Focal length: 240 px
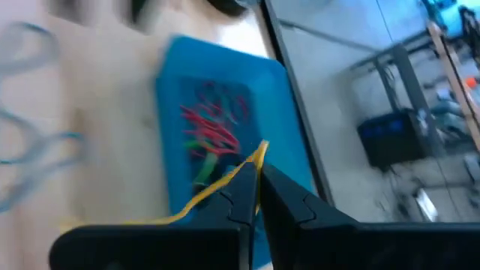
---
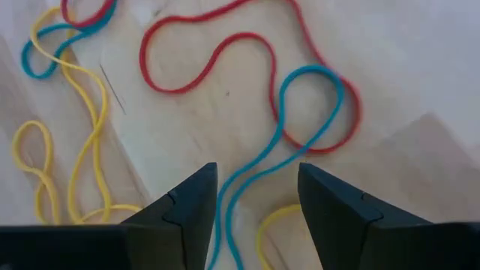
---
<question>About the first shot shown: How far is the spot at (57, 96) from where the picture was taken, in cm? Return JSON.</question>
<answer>{"result_cm": 23.5}</answer>
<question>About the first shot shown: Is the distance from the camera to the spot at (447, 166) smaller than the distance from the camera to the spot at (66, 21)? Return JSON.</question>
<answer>{"result": false}</answer>
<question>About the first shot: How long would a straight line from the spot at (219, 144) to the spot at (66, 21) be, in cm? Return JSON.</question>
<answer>{"result_cm": 21.5}</answer>
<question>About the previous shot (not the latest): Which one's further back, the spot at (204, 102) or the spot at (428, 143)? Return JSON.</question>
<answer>{"result": "spot at (428, 143)"}</answer>
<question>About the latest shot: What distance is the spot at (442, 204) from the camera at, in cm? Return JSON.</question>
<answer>{"result_cm": 9.6}</answer>
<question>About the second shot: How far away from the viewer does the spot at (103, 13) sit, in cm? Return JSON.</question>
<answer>{"result_cm": 14.5}</answer>
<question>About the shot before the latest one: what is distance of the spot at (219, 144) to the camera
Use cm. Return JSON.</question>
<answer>{"result_cm": 31.4}</answer>
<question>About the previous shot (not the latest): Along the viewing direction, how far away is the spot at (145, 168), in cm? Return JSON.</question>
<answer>{"result_cm": 26.9}</answer>
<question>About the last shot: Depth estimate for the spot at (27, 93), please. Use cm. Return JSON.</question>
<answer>{"result_cm": 16.1}</answer>
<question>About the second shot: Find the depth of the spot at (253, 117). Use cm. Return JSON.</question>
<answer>{"result_cm": 11.9}</answer>
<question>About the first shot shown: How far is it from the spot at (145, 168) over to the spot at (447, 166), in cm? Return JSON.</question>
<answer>{"result_cm": 359.2}</answer>
